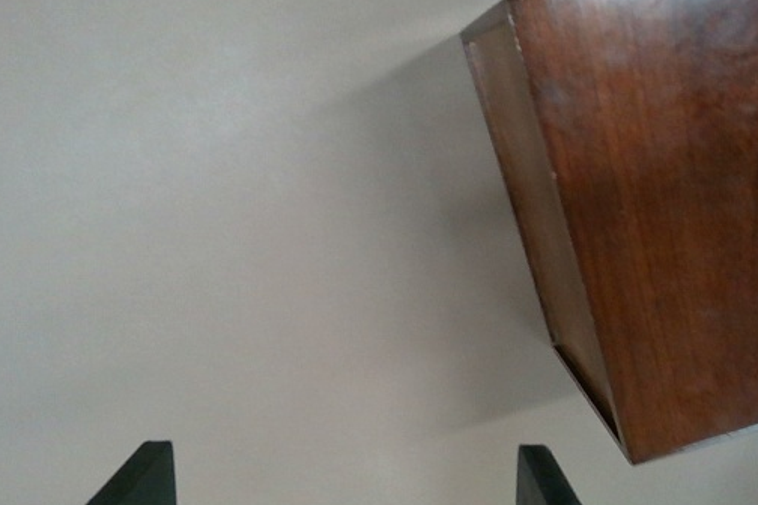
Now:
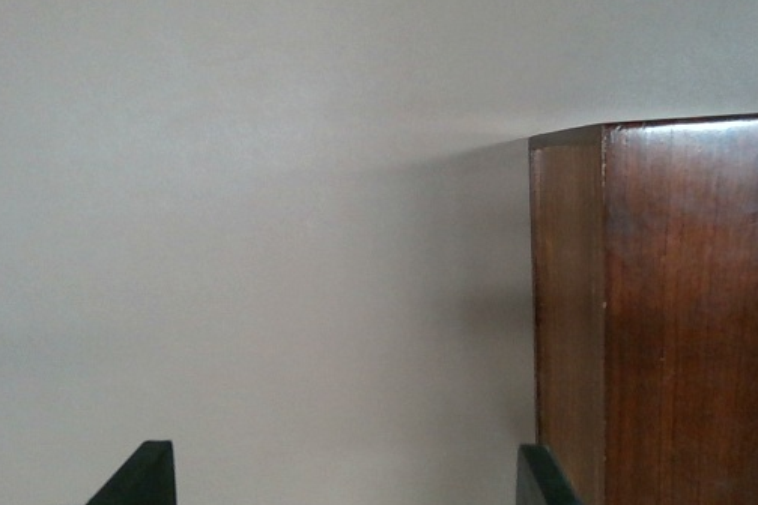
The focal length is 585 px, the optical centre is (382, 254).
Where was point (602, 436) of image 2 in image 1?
[585, 299]
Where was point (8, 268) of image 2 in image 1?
[10, 299]
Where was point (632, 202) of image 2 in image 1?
[554, 68]
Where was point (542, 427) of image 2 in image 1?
[546, 308]
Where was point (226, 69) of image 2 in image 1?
[148, 51]
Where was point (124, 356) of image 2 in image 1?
[143, 350]
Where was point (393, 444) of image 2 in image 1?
[413, 361]
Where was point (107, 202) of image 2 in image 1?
[79, 211]
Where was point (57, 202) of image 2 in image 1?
[34, 225]
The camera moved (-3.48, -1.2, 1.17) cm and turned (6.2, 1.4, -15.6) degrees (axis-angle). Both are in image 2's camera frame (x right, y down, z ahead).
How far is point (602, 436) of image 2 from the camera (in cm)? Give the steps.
Match in image 1: (585, 299)
Lens distortion: small
Without the rotation = (585, 299) rotated by (-6.2, -1.4, 15.6) degrees = (545, 414)
Parallax in x = 545 - 602 = -57 px
Pixels from centre = 545 - 382 = 163 px
Depth = (focal length * move right - pixels from centre * move ahead) / parallax = (585 * (-3.48) - 163 * 1.17) / (-57) = (-2035.8 - 190.71) / (-57) = -2226.51 / (-57) = 39.1 cm
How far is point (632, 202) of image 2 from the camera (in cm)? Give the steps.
Match in image 1: (554, 68)
Lens distortion: small
Without the rotation = (554, 68) rotated by (-6.2, -1.4, 15.6) degrees = (569, 185)
Parallax in x = 569 - 632 = -63 px
Pixels from centre = 569 - 382 = 187 px
Depth = (focal length * move right - pixels from centre * move ahead) / parallax = (585 * (-3.48) - 187 * 1.17) / (-63) = (-2035.8 - 218.79) / (-63) = -2254.59 / (-63) = 35.8 cm
